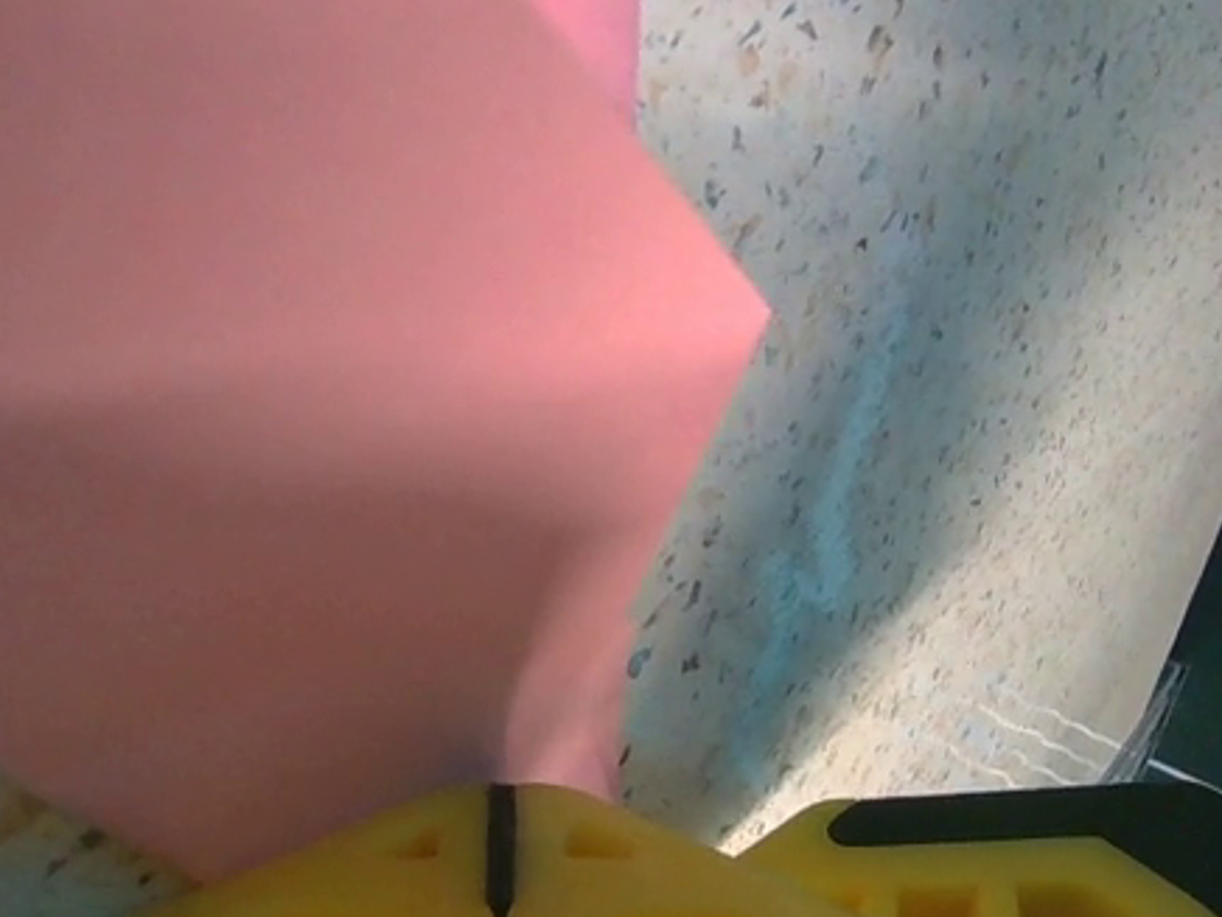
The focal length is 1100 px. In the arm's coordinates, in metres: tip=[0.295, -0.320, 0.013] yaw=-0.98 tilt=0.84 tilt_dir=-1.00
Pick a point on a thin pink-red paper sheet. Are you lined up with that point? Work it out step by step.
Thin pink-red paper sheet: at (152, 309)
Where the gripper would land if lowered straight down: (480, 829)
Gap right in the picture ≈ -0.023 m
Gap up in the picture ≈ 0.055 m
Picture right, in the arm's axes = (cos(yaw), sin(yaw)) = (cos(-0.98), sin(-0.98)) = (0.557, -0.830)
Picture up, in the arm's axes = (-sin(yaw), cos(yaw)) = (0.830, 0.557)
Move = gap right · picture right + gap up · picture up = -0.023 · (0.557, -0.830) + 0.055 · (0.830, 0.557) = (0.033, 0.050) m
Target = tip + move = (0.295, -0.320) + (0.033, 0.050) = (0.328, -0.270) m
Length of the move = √(0.033² + 0.050²) = 0.060 m
Lined up (within 0.02 m)? 0.060 ≥ 0.02, so no
